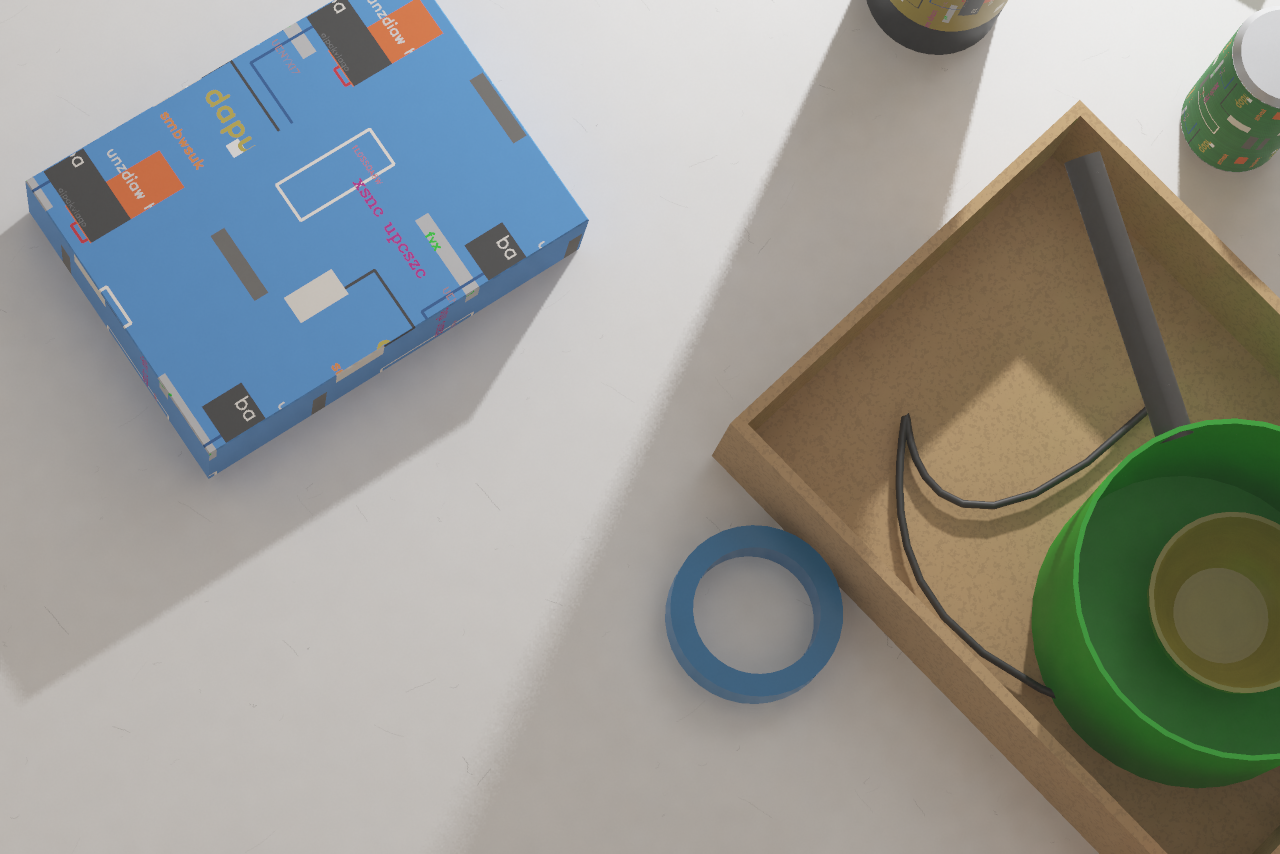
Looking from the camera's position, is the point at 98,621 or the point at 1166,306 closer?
the point at 98,621

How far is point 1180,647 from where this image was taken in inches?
82.80

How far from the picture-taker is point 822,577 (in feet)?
6.817

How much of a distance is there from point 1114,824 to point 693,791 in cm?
24.5

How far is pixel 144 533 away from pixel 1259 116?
0.708 metres

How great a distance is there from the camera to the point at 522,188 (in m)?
2.082

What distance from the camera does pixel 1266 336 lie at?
2137 millimetres

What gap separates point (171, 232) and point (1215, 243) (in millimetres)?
621

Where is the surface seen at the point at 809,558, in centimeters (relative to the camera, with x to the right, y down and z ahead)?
(10.0, 7.8, 208.0)

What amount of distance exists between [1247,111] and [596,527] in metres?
0.463

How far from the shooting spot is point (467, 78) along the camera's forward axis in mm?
2096

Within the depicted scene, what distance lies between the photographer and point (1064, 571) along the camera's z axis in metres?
2.026

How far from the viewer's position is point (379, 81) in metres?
2.089

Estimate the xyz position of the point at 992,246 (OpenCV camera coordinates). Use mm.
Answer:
(217, -111, 2168)

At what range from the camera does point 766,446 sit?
2041mm
